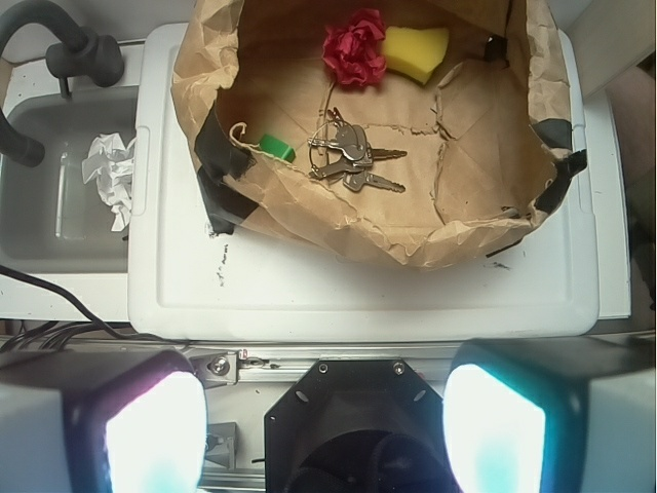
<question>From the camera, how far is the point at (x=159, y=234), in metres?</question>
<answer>0.297 m</answer>
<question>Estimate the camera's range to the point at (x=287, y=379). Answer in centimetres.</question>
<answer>28.4 cm</answer>
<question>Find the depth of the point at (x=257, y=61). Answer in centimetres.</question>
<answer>30.2 cm</answer>
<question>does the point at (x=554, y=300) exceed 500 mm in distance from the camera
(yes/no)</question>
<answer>no</answer>
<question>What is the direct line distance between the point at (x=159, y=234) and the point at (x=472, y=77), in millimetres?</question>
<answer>313 mm</answer>
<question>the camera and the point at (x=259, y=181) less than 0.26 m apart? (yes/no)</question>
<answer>yes</answer>
